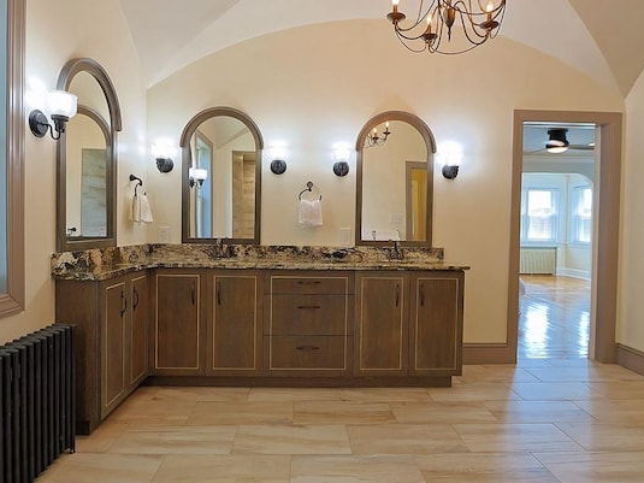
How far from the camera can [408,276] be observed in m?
3.39

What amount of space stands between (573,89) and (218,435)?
158 inches

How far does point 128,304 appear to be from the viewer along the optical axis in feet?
9.49

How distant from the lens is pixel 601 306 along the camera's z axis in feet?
13.7

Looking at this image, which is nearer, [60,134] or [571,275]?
[60,134]

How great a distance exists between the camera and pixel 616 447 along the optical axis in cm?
255

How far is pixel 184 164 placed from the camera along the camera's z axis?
386 cm

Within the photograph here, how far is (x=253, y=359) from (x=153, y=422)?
82 cm

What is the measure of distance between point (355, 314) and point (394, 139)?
1578mm

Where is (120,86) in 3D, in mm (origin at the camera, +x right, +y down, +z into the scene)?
(-1506, -1162, 3338)

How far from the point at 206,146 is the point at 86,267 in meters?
1.55

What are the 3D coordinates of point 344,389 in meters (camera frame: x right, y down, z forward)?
(0.17, 1.11, 3.41)

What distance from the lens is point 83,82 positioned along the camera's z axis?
286cm

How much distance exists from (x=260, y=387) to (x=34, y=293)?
67.4 inches

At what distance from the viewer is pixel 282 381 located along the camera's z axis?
344 cm

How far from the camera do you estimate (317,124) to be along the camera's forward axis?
3878mm

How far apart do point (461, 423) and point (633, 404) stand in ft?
4.42

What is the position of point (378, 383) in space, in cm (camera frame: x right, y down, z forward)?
(43, 108, 346)

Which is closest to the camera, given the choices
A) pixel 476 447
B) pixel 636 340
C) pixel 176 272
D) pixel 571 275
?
pixel 476 447

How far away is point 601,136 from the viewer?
4180 mm

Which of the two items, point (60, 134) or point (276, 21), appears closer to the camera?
point (60, 134)

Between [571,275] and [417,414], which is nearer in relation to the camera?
[417,414]

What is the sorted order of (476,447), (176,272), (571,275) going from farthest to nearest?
(571,275) → (176,272) → (476,447)
